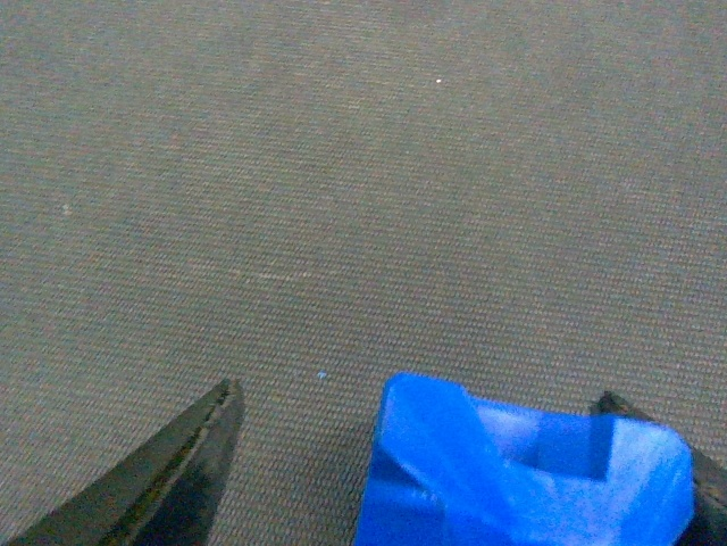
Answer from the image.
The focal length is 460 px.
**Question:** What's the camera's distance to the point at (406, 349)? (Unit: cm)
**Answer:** 15.3 cm

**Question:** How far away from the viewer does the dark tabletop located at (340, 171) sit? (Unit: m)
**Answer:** 0.182 m

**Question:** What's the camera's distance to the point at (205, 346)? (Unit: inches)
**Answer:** 6.3 in

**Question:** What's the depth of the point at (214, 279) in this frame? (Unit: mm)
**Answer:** 168 mm

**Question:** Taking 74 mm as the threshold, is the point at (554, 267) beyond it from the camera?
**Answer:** yes

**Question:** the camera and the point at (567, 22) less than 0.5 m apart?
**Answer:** yes

